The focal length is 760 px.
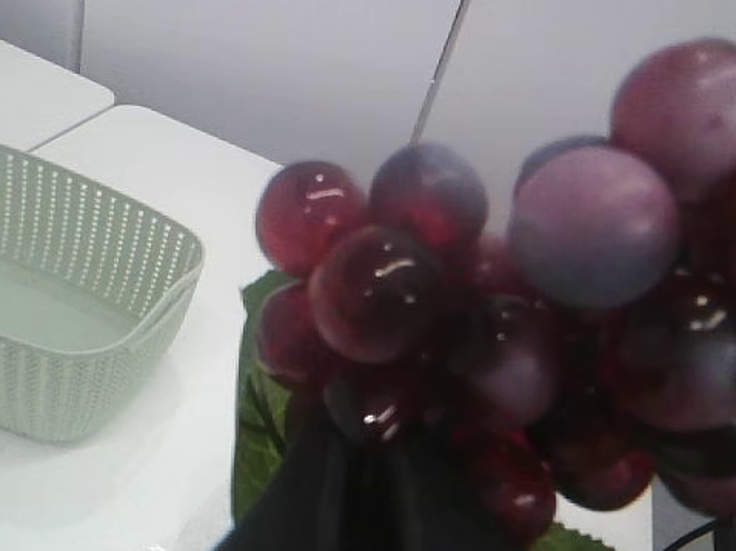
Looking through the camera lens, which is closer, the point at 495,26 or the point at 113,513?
the point at 113,513

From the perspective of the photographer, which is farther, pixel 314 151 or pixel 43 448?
pixel 314 151

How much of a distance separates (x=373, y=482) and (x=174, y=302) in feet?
1.216

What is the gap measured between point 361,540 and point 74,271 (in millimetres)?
489

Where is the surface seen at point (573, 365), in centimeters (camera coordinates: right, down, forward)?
(3.0, 1.3, 11.1)

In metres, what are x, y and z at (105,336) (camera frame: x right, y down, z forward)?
(-0.181, 0.042, 0.521)

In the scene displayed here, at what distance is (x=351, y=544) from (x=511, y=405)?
28 millimetres

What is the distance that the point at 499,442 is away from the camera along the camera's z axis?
0.363ft

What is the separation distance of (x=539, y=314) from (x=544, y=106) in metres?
0.724

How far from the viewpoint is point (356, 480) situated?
99mm

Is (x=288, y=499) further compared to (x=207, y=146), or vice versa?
(x=207, y=146)

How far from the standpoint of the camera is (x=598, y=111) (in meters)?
0.780

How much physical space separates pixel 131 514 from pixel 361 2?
21.32 inches

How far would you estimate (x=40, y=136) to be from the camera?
687 mm

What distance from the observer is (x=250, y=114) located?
841 millimetres

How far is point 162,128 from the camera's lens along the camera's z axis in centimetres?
76.8

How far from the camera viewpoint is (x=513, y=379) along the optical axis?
0.104 meters

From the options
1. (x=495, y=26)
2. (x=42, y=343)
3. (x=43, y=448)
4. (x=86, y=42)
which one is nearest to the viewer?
(x=43, y=448)

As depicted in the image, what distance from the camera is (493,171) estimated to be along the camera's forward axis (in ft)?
2.756

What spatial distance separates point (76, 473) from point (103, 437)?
0.097ft

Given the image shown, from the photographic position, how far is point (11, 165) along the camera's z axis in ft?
1.685

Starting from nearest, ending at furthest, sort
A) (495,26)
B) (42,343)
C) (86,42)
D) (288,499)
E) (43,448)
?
(288,499) < (43,448) < (42,343) < (495,26) < (86,42)

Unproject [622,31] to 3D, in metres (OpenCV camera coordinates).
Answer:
(0.245, -0.235, 0.738)
